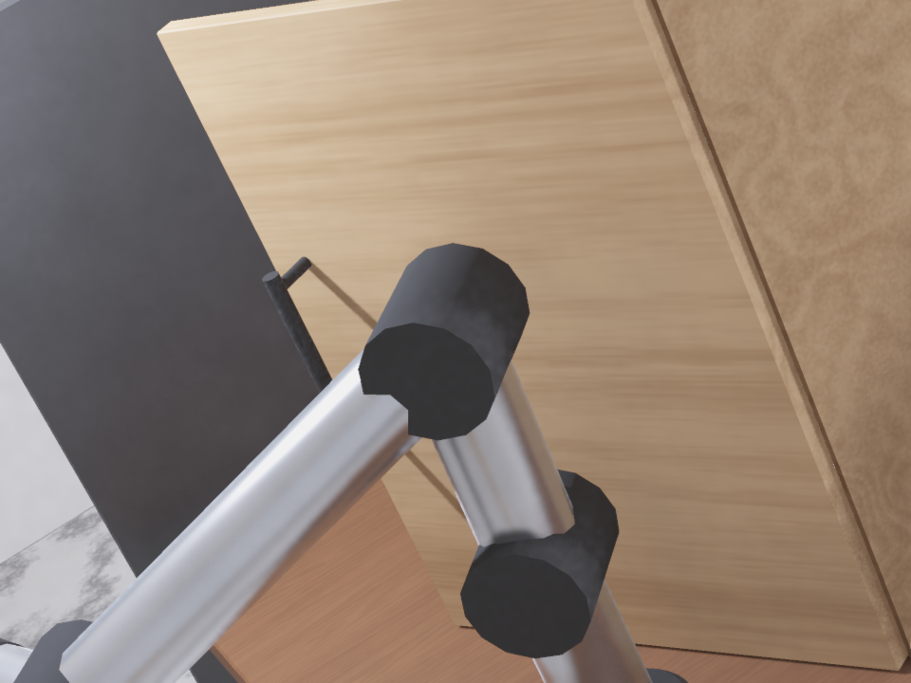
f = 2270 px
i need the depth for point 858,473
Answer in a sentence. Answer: That's 1.25 m.
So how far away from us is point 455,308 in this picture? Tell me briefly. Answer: About 1.16 m.
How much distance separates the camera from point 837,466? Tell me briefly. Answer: 1.25 m or so.
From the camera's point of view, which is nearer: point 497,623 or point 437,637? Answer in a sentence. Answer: The nearer one is point 497,623.
